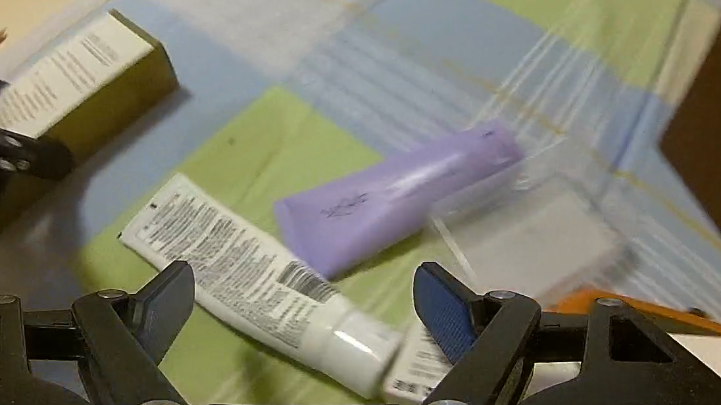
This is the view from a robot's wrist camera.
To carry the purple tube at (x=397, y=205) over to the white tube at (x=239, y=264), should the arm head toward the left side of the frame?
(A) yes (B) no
(A)
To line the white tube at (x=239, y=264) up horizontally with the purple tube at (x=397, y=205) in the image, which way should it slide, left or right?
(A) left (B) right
(B)
